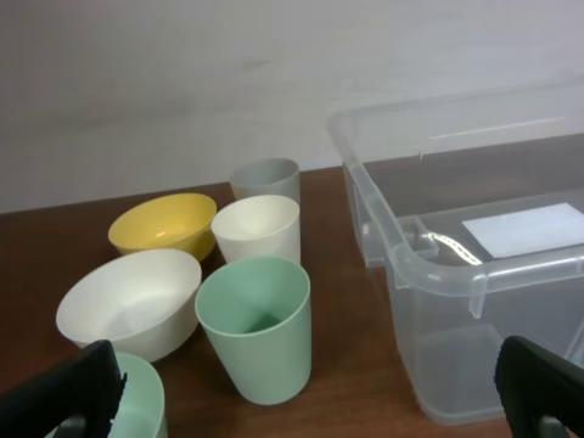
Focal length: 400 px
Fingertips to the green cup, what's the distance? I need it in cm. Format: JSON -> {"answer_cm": 20.8}
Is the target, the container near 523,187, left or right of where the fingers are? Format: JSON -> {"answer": "right"}
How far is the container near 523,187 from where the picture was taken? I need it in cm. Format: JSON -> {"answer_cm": 45.2}
